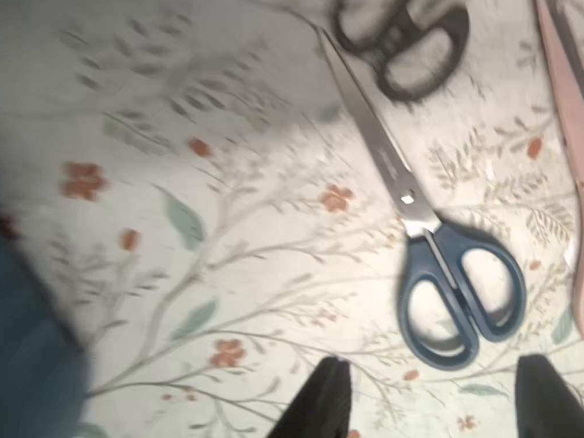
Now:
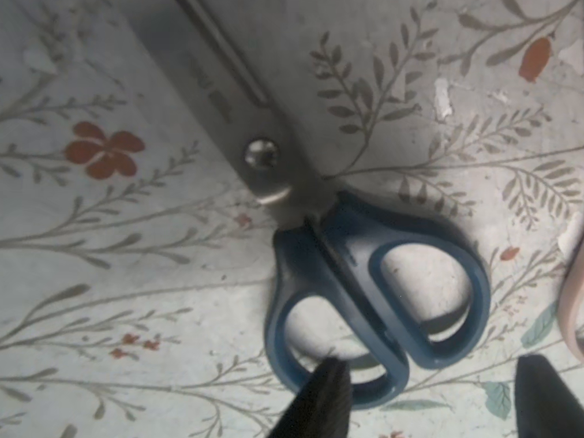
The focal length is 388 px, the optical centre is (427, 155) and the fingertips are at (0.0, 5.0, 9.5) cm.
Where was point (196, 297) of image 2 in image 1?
[361, 285]
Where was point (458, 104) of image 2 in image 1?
[497, 172]
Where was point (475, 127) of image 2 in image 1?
[507, 184]
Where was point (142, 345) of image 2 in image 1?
[328, 318]
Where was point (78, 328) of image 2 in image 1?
[300, 302]
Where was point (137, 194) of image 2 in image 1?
[345, 221]
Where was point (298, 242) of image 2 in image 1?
[419, 247]
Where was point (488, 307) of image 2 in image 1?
[525, 305]
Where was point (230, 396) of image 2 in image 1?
[367, 365]
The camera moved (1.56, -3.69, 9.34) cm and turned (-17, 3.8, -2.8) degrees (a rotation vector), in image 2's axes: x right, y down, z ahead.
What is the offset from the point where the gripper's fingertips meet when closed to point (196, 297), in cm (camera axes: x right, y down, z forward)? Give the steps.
In image 1: (361, 285)
Lens distortion: small
Without the rotation = (361, 285) rotated by (17, -3.8, 2.8) degrees = (335, 162)
Disparity in x = 335 − 196 = 139 px
Pixels from centre = 335 − 427 = -92 px
Depth = (focal length × move right − pixels from centre × move ahead) / disparity = (388 × 1.56 − (-92) × 9.34) / 139 = (605.28 − (-859.28)) / 139 = 1464.56 / 139 = 10.5 cm
Right of the camera ≈ -6.2 cm
Down from the camera ≈ 3.6 cm
Offset = (right, down, depth) − fingertips = (-6.2, 3.6, 10.5) − (0.0, 5.0, 9.5) = (-6.2, -1.4, 1.0) cm
Between the fingers? no
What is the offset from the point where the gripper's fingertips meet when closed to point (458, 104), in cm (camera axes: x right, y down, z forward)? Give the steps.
In image 1: (497, 172)
Lens distortion: small, but non-square pixels can throw off triangulation
Estimated depth ≈ 9.9 cm
Right of the camera = (x − centre x) × depth / focal length = (458 − 427) × 9.9 / 388 = 0.8 cm
Down from the camera = (y − centre y) × depth / focal length = (104 − 155) × 9.9 / 388 = -1.3 cm
Offset = (right, down, depth) − fingertips = (0.8, -1.3, 9.9) − (0.0, 5.0, 9.5) = (0.8, -6.3, 0.4) cm
Between the fingers? no
